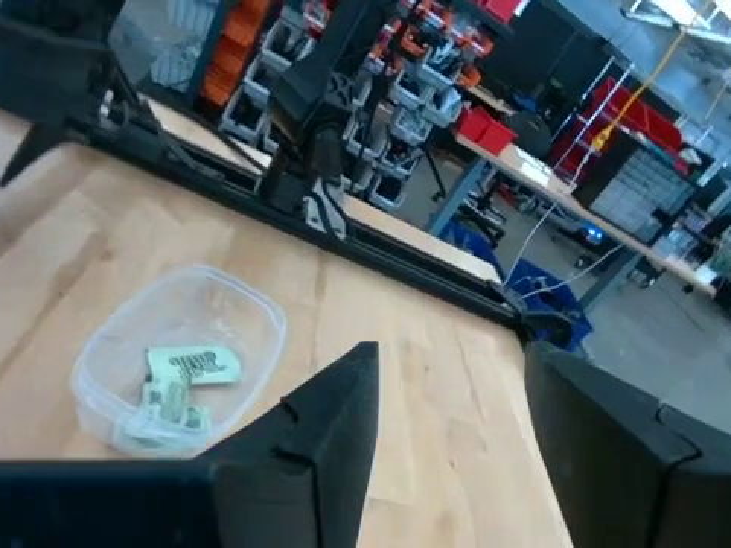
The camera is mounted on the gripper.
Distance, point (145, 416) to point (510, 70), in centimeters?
477.1 cm.
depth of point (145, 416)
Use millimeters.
294 mm.
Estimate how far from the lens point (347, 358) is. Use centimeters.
9.7 cm.
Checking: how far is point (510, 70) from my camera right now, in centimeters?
439.7 cm.
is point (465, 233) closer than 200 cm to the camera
No.
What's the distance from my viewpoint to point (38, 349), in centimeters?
31.4 cm.
